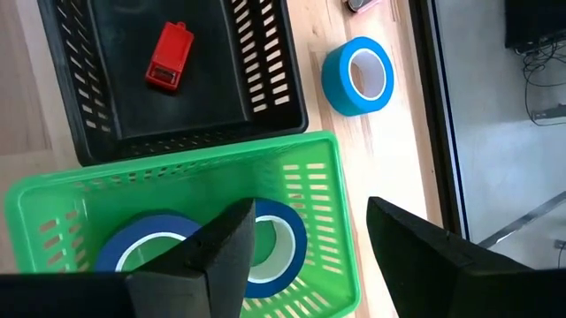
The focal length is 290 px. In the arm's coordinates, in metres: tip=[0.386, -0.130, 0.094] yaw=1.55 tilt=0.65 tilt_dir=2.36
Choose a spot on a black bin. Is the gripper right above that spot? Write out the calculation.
Black bin: pixel (236, 102)
Spot straight below the gripper: (235, 198)
Gap right in the picture ≈ -0.001 m
Gap up in the picture ≈ 0.067 m
Picture right, in the arm's axes = (cos(yaw), sin(yaw)) = (cos(1.55), sin(1.55)) = (0.021, 1.000)
Picture up, in the arm's axes = (-sin(yaw), cos(yaw)) = (-1.000, 0.021)
Move = gap right × picture right + gap up × picture up = -0.001 × (0.021, 1.000) + 0.067 × (-1.000, 0.021) = (-0.067, 0.000) m
Target = tip + move = (0.386, -0.130) + (-0.067, 0.000) = (0.319, -0.130) m
Length of the move = √((-0.067)² + 0.000²) = 0.067 m
Lined up (within 0.02 m)? 0.067 ≥ 0.02, so no
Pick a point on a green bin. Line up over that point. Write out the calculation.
Green bin: pixel (69, 207)
Spot straight below the gripper: (235, 198)
Gap right in the picture ≈ -0.090 m
Gap up in the picture ≈ -0.003 m
Picture right, in the arm's axes = (cos(yaw), sin(yaw)) = (cos(1.55), sin(1.55)) = (0.021, 1.000)
Picture up, in the arm's axes = (-sin(yaw), cos(yaw)) = (-1.000, 0.021)
Move = gap right × picture right + gap up × picture up = -0.090 × (0.021, 1.000) + (-0.003) × (-1.000, 0.021) = (0.001, -0.090) m
Target = tip + move = (0.386, -0.130) + (0.001, -0.090) = (0.387, -0.220) m
Length of the move = √(0.001² + (-0.090)²) = 0.090 m
Lined up to begin with (within 0.02 m)? 0.090 ≥ 0.02, so no
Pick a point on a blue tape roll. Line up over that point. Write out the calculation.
Blue tape roll: pixel (363, 53)
Spot straight below the gripper: (235, 198)
Gap right in the picture ≈ 0.101 m
Gap up in the picture ≈ 0.119 m
Picture right, in the arm's axes = (cos(yaw), sin(yaw)) = (cos(1.55), sin(1.55)) = (0.021, 1.000)
Picture up, in the arm's axes = (-sin(yaw), cos(yaw)) = (-1.000, 0.021)
Move = gap right × picture right + gap up × picture up = 0.101 × (0.021, 1.000) + 0.119 × (-1.000, 0.021) = (-0.117, 0.103) m
Target = tip + move = (0.386, -0.130) + (-0.117, 0.103) = (0.269, -0.027) m
Length of the move = √((-0.117)² + 0.103²) = 0.156 m
Lined up to begin with (within 0.02 m)? 0.156 ≥ 0.02, so no
